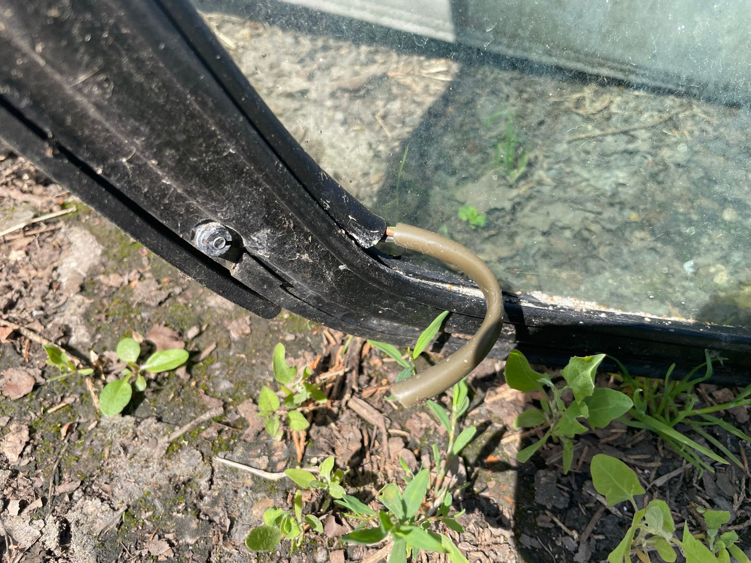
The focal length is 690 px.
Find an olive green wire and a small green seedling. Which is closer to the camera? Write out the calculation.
Olive green wire: pixel (482, 335), depth ≈ 20.2 cm
Small green seedling: pixel (451, 445), depth ≈ 25.6 cm
Depths: 20.2 < 25.6
Closer to the camera: olive green wire
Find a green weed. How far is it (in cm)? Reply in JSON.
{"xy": [555, 405], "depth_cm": 26.0}
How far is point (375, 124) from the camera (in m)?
0.211
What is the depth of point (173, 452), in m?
0.259
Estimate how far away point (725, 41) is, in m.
0.193
